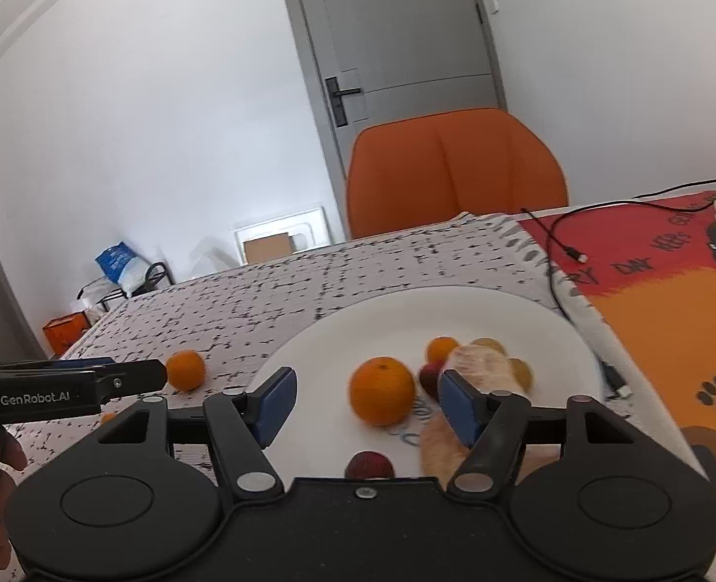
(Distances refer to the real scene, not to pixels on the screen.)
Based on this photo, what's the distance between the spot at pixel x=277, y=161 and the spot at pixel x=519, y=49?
Roughly 1.18 meters.
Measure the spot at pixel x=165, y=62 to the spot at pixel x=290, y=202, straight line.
It comes to 1.00 meters.
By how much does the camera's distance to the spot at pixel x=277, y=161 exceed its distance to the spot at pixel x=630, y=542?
1.60 meters, approximately.
